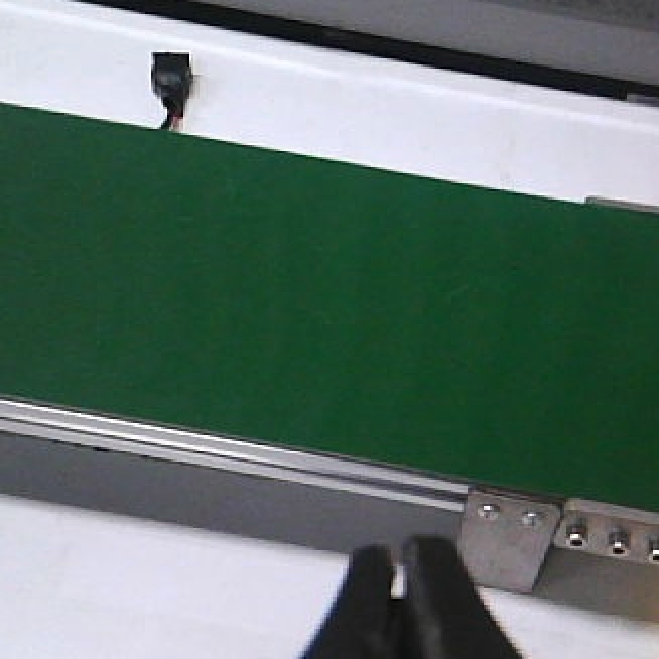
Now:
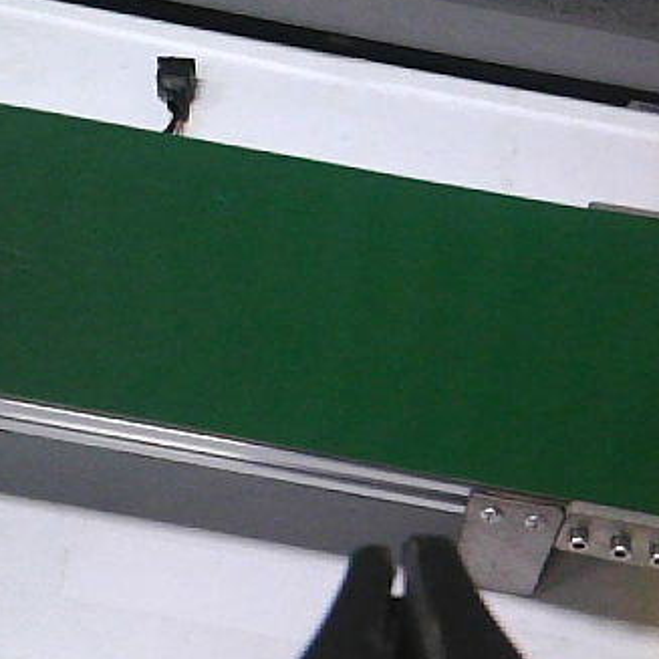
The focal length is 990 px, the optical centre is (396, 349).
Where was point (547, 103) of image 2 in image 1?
[544, 97]
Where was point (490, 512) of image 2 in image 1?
[488, 510]
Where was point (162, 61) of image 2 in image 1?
[157, 57]
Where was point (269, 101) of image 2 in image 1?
[265, 97]
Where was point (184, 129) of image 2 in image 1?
[180, 126]
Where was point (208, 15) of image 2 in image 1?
[204, 9]
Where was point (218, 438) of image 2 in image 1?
[218, 437]
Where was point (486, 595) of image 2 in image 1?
[485, 593]
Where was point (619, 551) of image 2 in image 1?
[617, 547]
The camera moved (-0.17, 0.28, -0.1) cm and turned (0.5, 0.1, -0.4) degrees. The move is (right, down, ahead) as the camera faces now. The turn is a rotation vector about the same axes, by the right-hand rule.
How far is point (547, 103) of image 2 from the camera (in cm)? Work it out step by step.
Same point in image 1: (544, 97)
Lens distortion: small
Corrected for the turn = (544, 97) rotated by (-0.5, -0.1, 0.4) degrees = (544, 107)
Parallax in y = 107 - 103 = 4 px, too small to triangulate
Depth ≈ 58.8 cm
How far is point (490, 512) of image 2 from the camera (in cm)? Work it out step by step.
Same point in image 1: (488, 510)
Lens distortion: small
Corrected for the turn = (488, 510) rotated by (-0.5, -0.1, 0.4) degrees = (485, 519)
Parallax in y = 519 - 512 = 7 px, too small to triangulate
Depth ≈ 34.8 cm
